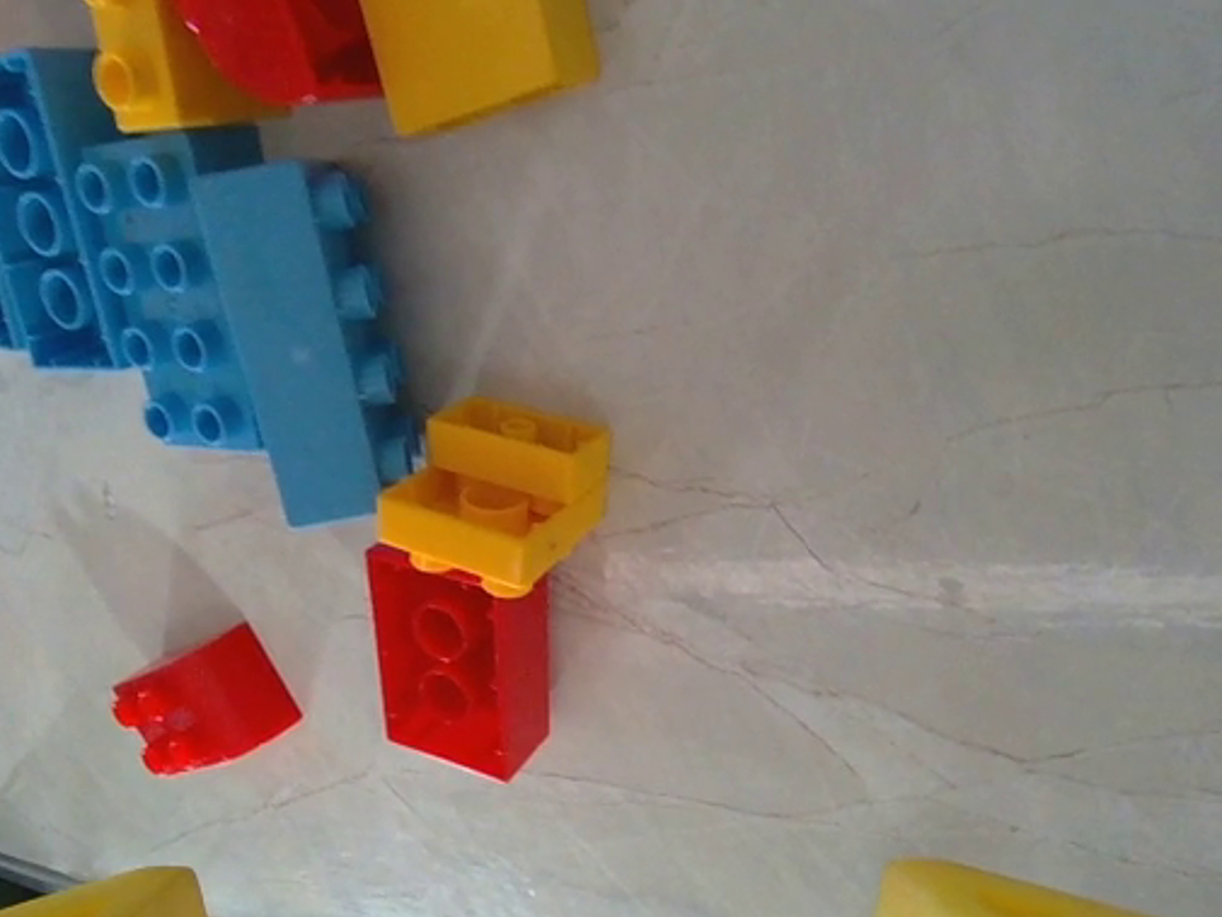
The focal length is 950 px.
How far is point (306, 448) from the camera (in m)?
0.174
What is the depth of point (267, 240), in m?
0.161
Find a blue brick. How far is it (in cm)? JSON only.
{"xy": [298, 279], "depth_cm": 16.3}
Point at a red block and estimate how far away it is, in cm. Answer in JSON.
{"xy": [206, 702], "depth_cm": 25.4}
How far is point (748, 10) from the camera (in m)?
0.138
